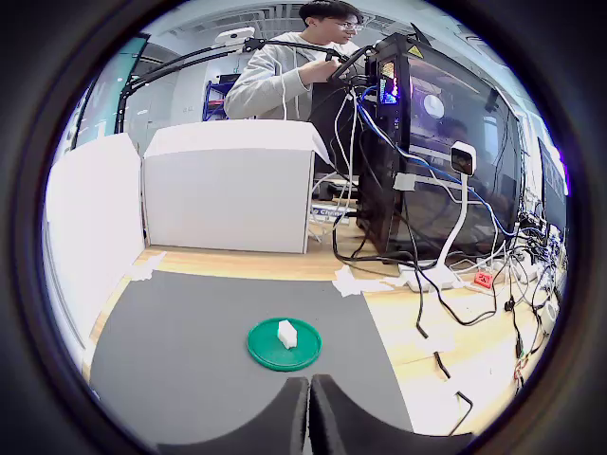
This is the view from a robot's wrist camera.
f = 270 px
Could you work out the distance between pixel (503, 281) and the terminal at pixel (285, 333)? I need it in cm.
Looks like 48.9 cm.

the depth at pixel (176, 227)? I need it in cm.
Looks like 47.6 cm.

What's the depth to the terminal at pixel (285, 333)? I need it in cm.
The camera is 28.1 cm from the terminal at pixel (285, 333).

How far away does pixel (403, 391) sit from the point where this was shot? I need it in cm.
About 21.1 cm.

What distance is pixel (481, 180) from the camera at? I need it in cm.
I'd say 44.8 cm.

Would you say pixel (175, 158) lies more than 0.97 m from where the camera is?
Nope

